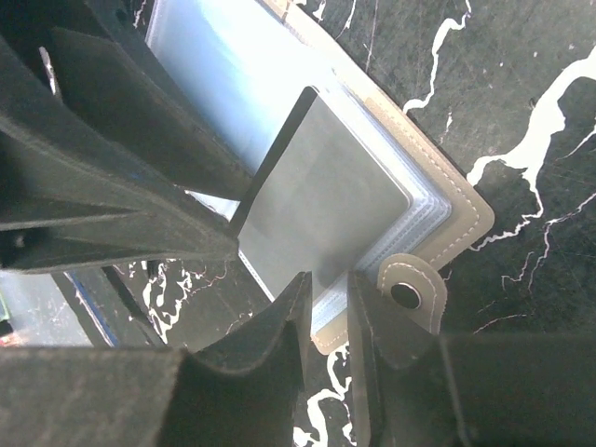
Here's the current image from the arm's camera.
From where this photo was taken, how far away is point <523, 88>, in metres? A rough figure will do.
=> I'd say 0.10m.
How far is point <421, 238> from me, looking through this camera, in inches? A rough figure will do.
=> Estimated at 5in.
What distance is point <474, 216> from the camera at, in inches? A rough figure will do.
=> I'd say 5in.
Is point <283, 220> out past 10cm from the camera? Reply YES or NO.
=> YES
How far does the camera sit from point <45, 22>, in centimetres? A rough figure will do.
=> I'd estimate 14cm.
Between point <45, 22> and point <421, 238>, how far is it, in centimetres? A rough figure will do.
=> I'd say 14cm.
